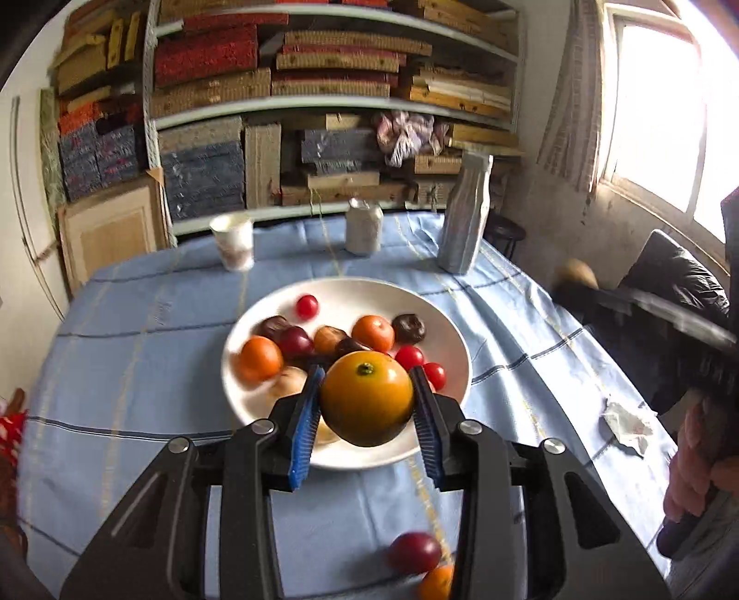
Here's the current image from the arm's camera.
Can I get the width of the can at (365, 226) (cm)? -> approximately 6.3 centimetres
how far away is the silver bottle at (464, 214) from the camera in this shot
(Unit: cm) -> approximately 42.2 centimetres
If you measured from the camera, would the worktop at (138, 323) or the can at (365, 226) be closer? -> the worktop
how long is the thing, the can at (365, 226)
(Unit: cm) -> approximately 9.7 centimetres
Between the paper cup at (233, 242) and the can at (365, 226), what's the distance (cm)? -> approximately 22.1 centimetres
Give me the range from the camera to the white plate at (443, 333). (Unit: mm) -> approximately 324 millimetres
